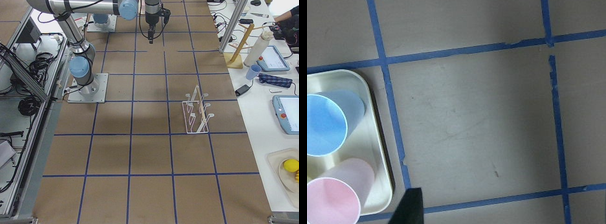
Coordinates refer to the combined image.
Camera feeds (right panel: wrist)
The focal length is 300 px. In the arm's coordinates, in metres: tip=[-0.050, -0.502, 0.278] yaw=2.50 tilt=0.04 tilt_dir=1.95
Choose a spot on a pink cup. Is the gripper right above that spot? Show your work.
Pink cup: pixel (331, 204)
Where the gripper would land: (492, 98)
Gap right in the picture ≈ -0.212 m
Gap up in the picture ≈ -0.121 m
Picture right, in the arm's axes = (cos(yaw), sin(yaw)) = (cos(2.50), sin(2.50)) = (-0.801, 0.598)
Picture up, in the arm's axes = (-sin(yaw), cos(yaw)) = (-0.598, -0.801)
Move = gap right · picture right + gap up · picture up = -0.212 · (-0.801, 0.598) + (-0.121) · (-0.598, -0.801) = (0.242, -0.030) m
Target = tip + move = (-0.050, -0.502) + (0.242, -0.030) = (0.192, -0.532) m
Length of the move = √(0.242² + (-0.030)²) = 0.244 m
Lined up (within 0.02 m)? 0.244 ≥ 0.02, so no
